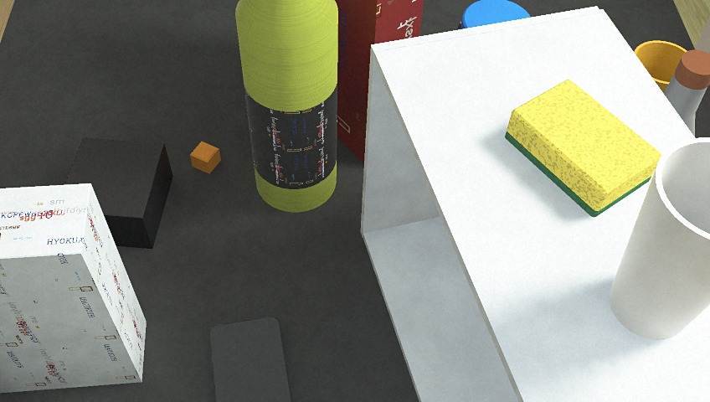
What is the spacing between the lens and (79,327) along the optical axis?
2.012 ft

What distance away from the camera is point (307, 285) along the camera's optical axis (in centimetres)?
77.0

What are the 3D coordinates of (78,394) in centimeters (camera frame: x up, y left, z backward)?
(-17.4, 24.9, -69.6)

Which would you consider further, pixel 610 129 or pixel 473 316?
pixel 473 316

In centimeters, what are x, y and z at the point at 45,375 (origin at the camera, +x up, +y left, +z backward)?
(-15.2, 27.0, -67.4)

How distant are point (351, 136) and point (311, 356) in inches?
10.10

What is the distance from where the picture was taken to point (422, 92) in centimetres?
57.5

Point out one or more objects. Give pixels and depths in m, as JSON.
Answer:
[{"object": "sponge", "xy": [582, 146], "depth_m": 0.509}, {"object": "box", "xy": [126, 186], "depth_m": 0.768}]

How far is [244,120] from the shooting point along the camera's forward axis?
2.953 ft

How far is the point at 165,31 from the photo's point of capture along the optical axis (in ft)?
3.243

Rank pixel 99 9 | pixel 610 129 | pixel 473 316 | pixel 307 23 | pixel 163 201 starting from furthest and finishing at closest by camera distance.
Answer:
pixel 99 9 > pixel 163 201 > pixel 473 316 > pixel 307 23 > pixel 610 129

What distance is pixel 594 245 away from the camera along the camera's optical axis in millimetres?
496

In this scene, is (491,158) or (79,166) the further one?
(79,166)

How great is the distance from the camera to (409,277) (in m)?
0.769

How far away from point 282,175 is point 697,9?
86.22 inches

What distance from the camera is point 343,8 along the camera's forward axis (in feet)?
2.397

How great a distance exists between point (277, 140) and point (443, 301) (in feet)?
0.735

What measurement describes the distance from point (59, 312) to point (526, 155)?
14.51 inches
